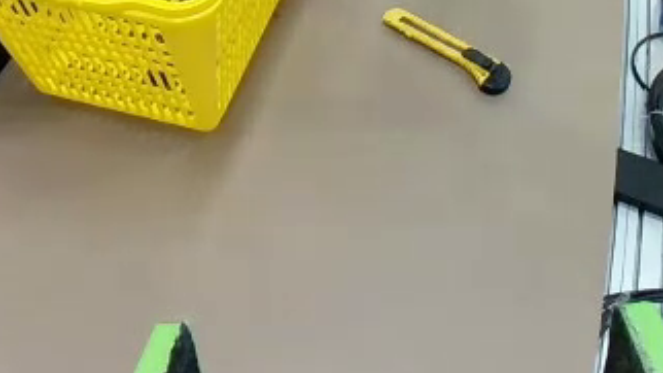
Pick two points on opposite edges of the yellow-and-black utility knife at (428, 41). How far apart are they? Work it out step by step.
Physical size ≈ 14.3 cm
Edges: (384, 17), (508, 86)
Size in the image = sqrt((508 - 384)^2 + (86 - 17)^2) = 142 px
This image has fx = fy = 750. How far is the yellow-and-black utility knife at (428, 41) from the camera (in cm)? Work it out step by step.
Distance = focal length * physical size / size in the image = 750 * 14.3 / 142 = 75.5 cm
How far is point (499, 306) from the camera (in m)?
0.557
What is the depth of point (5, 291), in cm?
54.3
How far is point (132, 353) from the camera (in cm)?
51.9
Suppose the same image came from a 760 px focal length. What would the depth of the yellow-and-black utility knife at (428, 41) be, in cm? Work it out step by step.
Distance = focal length * physical size / size in the image = 760 * 14.3 / 142 = 76.5 cm
